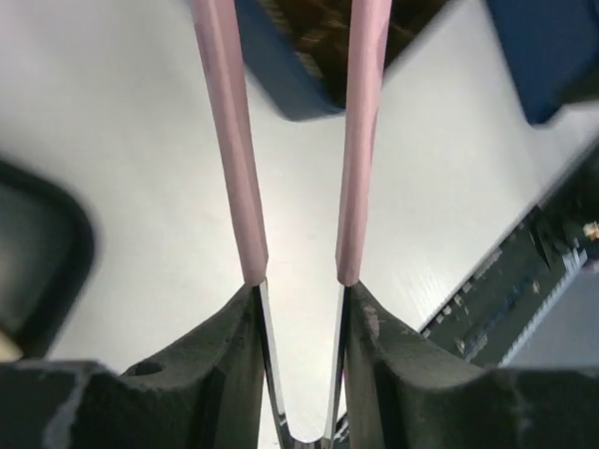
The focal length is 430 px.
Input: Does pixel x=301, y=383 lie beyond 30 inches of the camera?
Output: No.
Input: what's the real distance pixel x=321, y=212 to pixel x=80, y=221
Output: 17 centimetres.
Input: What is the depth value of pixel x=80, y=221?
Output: 24 centimetres.
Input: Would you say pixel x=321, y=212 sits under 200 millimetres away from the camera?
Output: No.
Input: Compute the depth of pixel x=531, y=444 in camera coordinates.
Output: 3 centimetres.
